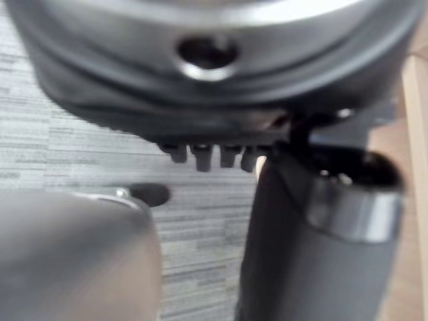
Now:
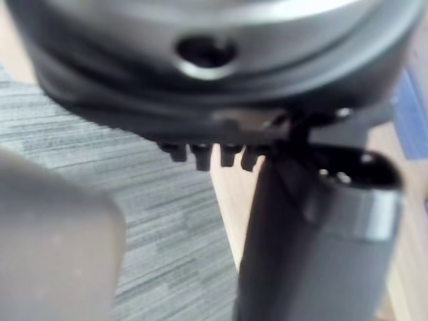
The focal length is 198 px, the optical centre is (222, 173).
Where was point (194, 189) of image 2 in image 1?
[241, 201]
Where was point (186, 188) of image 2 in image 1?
[234, 199]
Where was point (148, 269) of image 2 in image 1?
[185, 262]
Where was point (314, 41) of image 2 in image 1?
moved
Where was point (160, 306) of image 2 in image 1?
[187, 299]
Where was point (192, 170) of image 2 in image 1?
[243, 183]
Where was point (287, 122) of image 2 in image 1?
on the gripper
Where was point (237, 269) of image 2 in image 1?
hidden
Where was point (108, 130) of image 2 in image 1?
hidden
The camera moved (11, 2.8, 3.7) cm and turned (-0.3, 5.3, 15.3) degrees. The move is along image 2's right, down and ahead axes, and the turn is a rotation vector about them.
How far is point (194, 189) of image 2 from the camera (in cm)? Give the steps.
Match in image 1: (241, 201)
Lens distortion: small
With the camera's turn undone = (241, 201) rotated by (0.3, -5.3, -15.3) degrees = (229, 196)
Parallax in x = 229 − 194 = 35 px
Pixels from centre = 229 − 222 = 7 px
Depth = (focal length × move right − pixels from centre × move ahead) ÷ parallax = (198 × 11 − 7 × 3.7) ÷ 35 = (2178 − 25.9) ÷ 35 = 2152.1 ÷ 35 = 61.5 cm
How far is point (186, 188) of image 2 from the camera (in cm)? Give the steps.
Match in image 1: (234, 199)
Lens distortion: small
With the camera's turn undone = (234, 199) rotated by (0.3, -5.3, -15.3) degrees = (222, 196)
Parallax in x = 222 − 186 = 36 px
Pixels from centre = 222 − 222 = 0 px
Depth = (focal length × move right − pixels from centre × move ahead) ÷ parallax = (198 × 11 − 0 × 3.7) ÷ 36 = (2178 − 0) ÷ 36 = 2178 ÷ 36 = 60.5 cm
